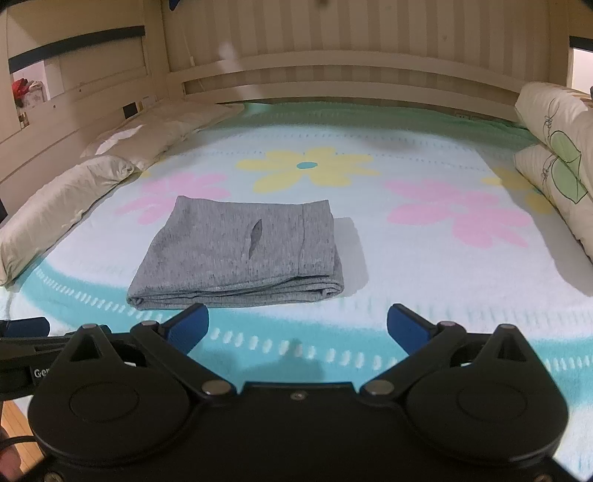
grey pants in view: True.
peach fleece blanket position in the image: Not in the image.
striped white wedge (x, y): Not found.
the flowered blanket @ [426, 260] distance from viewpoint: 375 millimeters.
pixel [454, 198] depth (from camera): 506 millimeters.
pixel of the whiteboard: No whiteboard in this image.
